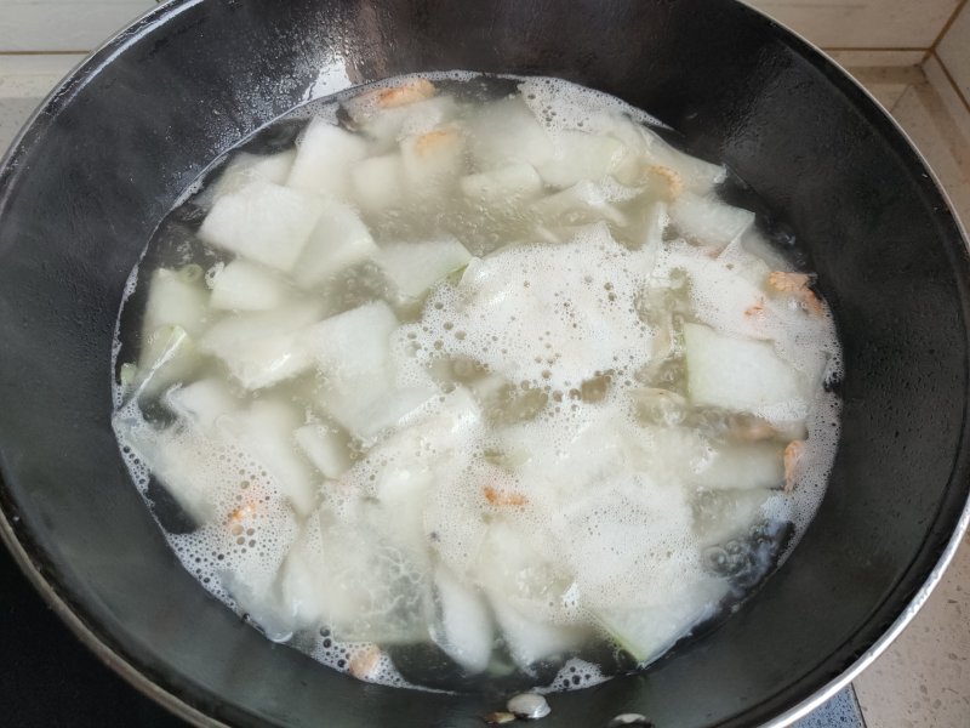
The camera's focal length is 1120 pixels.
Q: Is the translucent melon slice at 661,618 more distant from the camera than 0.6 meters?
A: No
Q: Determine whether the winter melon chunk at 740,375 is located at a distance greater than 0.6 meters from the camera.
A: No
Q: Compute the depth of point 521,369 in camera coordinates. Reply in plain English.
A: About 0.364 meters.
Q: How long would a straight line from the winter melon chunk at 740,375 to the translucent melon slice at 661,618 be? Reply in plain English.
A: Looks like 0.085 meters.
Q: Estimate the camera's range to point 45,200. Reply in plain English.
A: Depth: 0.338 meters.
